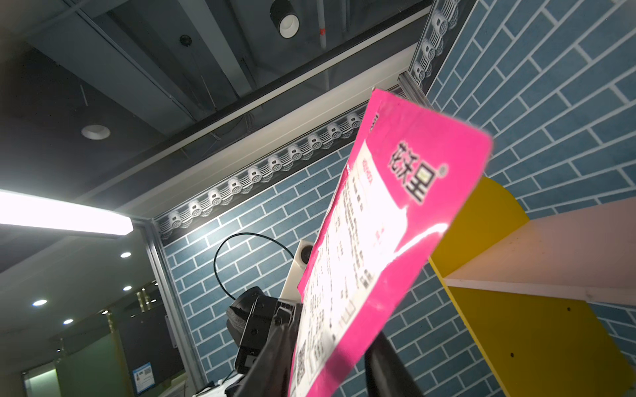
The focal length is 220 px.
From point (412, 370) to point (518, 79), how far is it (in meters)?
0.73

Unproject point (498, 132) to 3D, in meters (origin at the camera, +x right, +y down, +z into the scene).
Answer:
(0.451, -0.175, 0.570)

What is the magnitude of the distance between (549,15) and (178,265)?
3.447 ft

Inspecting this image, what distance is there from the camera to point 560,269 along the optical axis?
0.21 metres

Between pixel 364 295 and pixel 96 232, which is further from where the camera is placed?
pixel 96 232

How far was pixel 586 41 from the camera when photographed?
0.36m

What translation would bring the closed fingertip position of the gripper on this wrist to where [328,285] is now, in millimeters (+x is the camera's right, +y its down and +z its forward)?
(3, -14, 16)

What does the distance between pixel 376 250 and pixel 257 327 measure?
0.21m

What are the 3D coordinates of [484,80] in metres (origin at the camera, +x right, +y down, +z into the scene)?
(0.394, -0.284, 0.540)

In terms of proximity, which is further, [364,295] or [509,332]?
[509,332]

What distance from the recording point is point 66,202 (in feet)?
1.76

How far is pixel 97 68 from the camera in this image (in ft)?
5.31

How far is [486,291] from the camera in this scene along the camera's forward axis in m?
0.36

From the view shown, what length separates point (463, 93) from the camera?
0.61 m

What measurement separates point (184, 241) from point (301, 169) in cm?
45.3

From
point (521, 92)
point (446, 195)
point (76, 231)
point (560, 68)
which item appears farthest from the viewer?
point (76, 231)

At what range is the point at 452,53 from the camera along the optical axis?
582 mm

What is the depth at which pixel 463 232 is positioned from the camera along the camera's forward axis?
383mm

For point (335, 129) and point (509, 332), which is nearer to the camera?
point (509, 332)

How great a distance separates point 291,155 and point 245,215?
0.24 meters

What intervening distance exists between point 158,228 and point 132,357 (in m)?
0.39

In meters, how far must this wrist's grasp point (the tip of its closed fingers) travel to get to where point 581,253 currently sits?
0.28

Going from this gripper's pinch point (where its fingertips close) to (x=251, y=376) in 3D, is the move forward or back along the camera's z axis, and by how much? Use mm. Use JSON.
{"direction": "back", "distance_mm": 28}

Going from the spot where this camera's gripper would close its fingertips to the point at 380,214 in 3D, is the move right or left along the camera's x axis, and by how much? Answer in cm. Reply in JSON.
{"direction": "right", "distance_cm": 2.0}

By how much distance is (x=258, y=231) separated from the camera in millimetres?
726

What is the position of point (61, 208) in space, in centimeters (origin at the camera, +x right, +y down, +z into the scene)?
(-60.8, 0.6, 52.2)

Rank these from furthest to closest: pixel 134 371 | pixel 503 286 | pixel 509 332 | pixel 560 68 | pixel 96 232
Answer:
pixel 134 371 > pixel 96 232 > pixel 560 68 > pixel 509 332 > pixel 503 286
